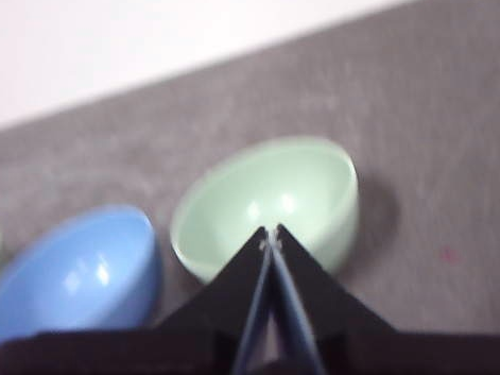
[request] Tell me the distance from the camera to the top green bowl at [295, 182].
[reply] 15.5 inches from the camera.
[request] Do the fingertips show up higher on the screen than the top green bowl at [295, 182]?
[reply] No.
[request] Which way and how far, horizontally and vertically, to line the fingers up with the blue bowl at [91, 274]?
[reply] Go 6.1 inches to the left and 7.2 inches down.
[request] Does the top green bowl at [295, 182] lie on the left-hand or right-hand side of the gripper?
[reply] Going by the photo, right.
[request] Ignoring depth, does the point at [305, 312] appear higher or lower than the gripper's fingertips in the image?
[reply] The point at [305, 312] is lower in the image.
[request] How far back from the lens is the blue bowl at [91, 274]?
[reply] Roughly 16.5 inches from the viewpoint.
